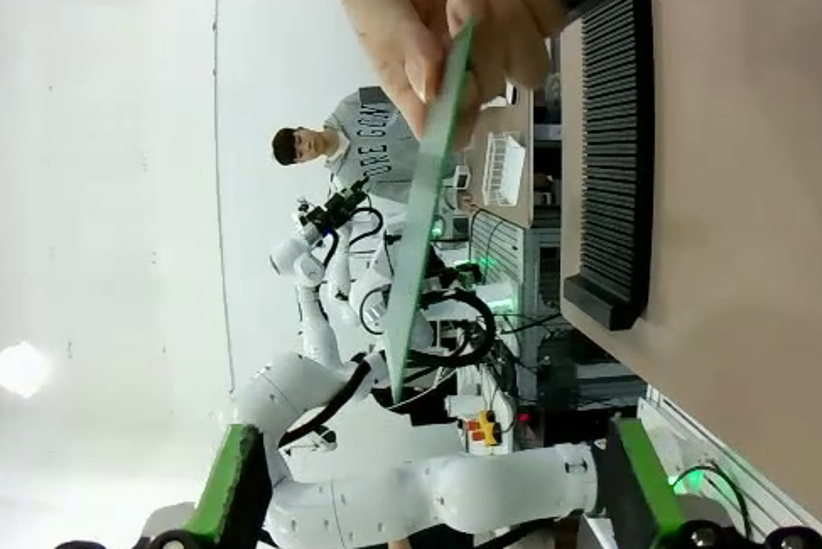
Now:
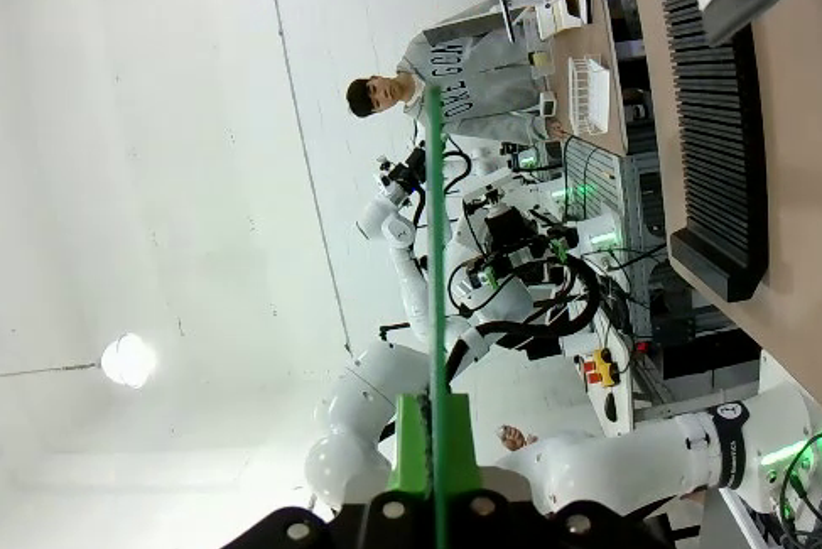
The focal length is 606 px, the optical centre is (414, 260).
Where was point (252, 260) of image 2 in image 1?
[149, 292]
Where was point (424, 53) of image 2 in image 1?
[352, 112]
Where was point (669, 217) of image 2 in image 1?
[565, 269]
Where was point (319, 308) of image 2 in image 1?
[209, 350]
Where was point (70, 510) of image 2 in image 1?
out of view
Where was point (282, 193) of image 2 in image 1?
[189, 230]
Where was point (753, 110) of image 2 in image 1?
[647, 168]
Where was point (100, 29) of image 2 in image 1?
[43, 34]
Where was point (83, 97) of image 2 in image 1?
[14, 99]
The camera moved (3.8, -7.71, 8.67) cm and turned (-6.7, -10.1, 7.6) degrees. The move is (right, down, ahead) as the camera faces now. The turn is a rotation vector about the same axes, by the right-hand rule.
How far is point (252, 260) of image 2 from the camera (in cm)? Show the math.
Match in image 1: (149, 292)
Lens distortion: too large to triangulate
Estimated depth: about 547.7 cm
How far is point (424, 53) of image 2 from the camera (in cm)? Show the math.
Match in image 1: (352, 112)
Lens distortion: too large to triangulate
Estimated depth: about 275.4 cm
